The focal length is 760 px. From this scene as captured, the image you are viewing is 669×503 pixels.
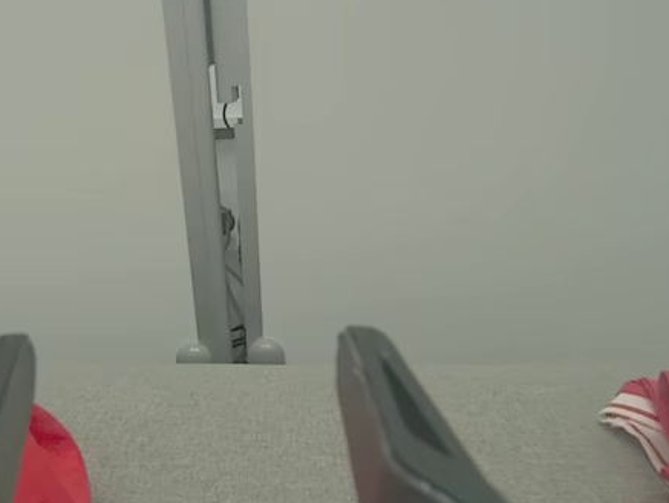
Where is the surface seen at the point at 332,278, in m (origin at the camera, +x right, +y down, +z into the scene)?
(-0.003, 0.026, 0.761)

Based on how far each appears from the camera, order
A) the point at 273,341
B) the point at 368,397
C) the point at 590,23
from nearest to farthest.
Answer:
the point at 368,397 → the point at 590,23 → the point at 273,341

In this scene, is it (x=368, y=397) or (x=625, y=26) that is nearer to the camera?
(x=368, y=397)

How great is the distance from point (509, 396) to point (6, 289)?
1.738 ft

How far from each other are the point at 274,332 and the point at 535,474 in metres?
0.443

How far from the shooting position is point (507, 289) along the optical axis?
76.1cm

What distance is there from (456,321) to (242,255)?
219 millimetres

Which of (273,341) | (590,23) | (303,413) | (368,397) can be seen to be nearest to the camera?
(368,397)

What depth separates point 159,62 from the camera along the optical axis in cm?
68.2

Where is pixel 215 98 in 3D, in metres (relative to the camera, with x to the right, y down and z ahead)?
(-0.112, -0.143, 0.705)

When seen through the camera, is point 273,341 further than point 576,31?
Yes

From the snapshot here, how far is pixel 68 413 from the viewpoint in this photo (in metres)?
0.405

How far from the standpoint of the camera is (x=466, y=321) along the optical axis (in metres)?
0.773

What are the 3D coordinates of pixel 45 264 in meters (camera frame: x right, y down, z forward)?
(-0.296, 0.012, 0.736)

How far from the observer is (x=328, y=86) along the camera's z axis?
699 mm

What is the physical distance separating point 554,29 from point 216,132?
0.301m

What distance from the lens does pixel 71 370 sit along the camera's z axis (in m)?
0.480

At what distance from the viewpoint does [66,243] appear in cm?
73.1

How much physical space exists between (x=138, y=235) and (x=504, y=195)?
34.5 centimetres

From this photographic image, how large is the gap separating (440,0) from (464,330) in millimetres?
308

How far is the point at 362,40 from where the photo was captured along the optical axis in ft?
2.252

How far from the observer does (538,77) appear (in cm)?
69.7

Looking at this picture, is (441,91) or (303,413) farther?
(441,91)
